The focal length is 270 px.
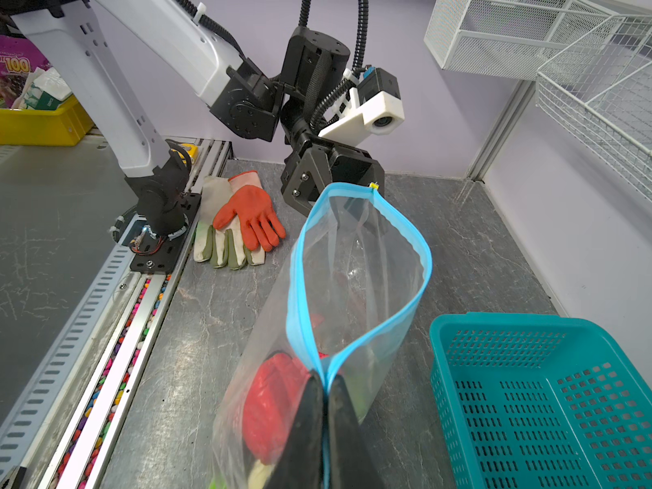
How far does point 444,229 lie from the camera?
642 millimetres

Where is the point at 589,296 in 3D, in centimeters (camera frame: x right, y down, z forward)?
(48.6, 9.0, 51.8)

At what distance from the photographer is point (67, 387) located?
367mm

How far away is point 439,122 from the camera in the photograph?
72.7cm

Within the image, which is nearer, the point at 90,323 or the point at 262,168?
the point at 90,323

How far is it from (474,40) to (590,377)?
20.10 inches

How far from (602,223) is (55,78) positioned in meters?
1.172

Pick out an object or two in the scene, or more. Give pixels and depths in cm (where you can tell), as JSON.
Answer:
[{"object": "food", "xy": [274, 402]}, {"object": "light-blue zipper", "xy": [295, 271], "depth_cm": 11.8}]

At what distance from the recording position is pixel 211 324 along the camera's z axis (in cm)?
44.0

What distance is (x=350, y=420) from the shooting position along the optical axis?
0.242 feet

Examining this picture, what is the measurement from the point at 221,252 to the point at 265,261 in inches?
3.29

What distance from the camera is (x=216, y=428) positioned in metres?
0.347

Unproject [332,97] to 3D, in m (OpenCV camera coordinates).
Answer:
(0.007, -0.144, 0.283)

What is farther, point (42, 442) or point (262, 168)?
point (262, 168)

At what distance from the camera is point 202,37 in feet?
0.954

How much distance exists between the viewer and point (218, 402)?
0.376m

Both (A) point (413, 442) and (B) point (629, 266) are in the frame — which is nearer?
(A) point (413, 442)

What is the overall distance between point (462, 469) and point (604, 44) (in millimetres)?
661
